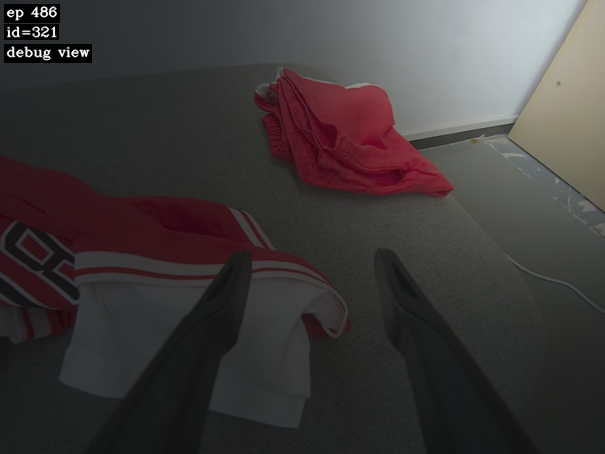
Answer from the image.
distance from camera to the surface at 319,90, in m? 0.305
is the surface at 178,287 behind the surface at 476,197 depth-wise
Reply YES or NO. NO
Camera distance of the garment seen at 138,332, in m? 0.152
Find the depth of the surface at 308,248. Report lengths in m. 0.235
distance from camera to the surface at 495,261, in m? 0.260
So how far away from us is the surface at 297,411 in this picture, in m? 0.158
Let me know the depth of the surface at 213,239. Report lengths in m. 0.182
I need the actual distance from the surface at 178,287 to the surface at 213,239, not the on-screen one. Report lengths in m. 0.037
